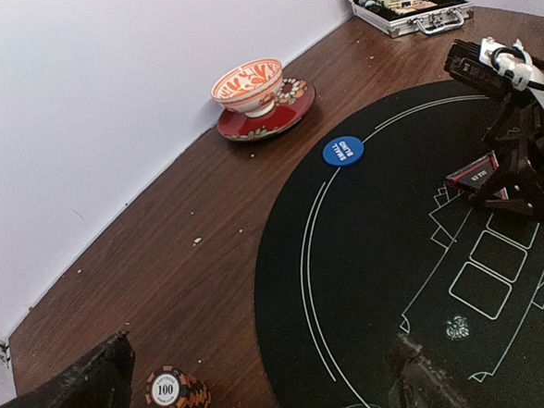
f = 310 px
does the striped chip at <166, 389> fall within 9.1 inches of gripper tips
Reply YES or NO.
YES
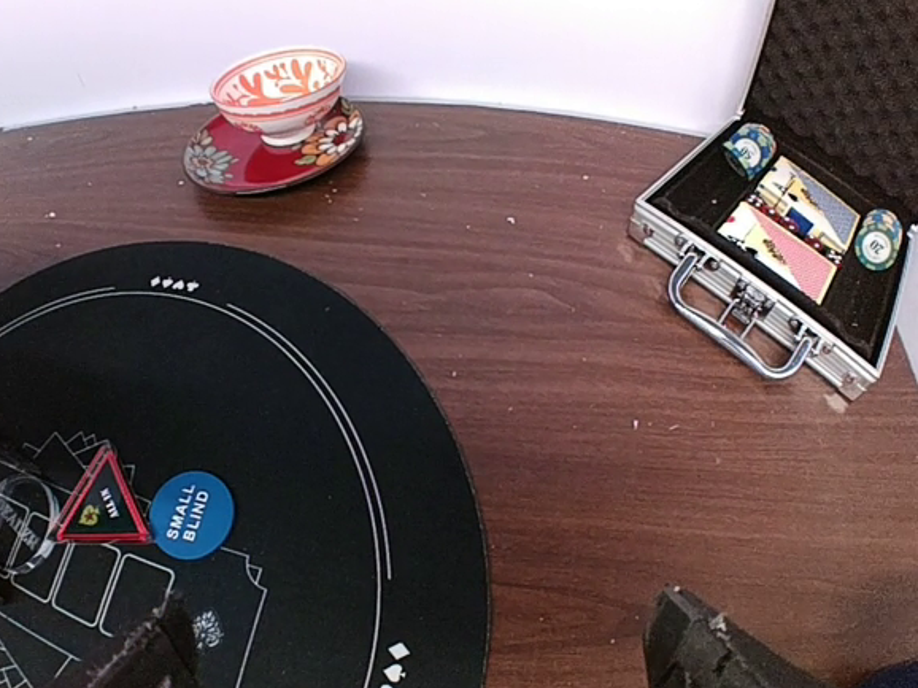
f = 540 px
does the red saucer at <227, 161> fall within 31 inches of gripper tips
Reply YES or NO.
YES
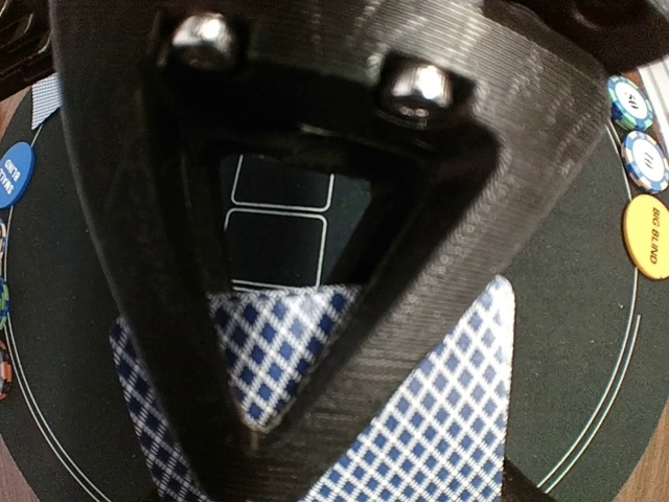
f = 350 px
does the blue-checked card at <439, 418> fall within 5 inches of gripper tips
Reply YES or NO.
YES
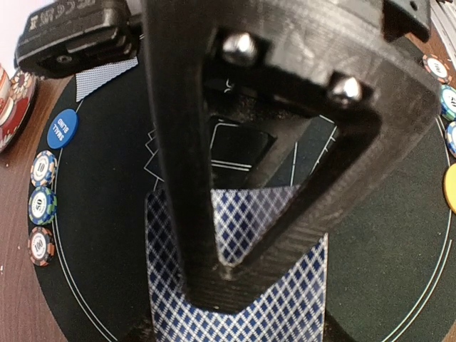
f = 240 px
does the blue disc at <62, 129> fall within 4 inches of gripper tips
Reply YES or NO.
NO
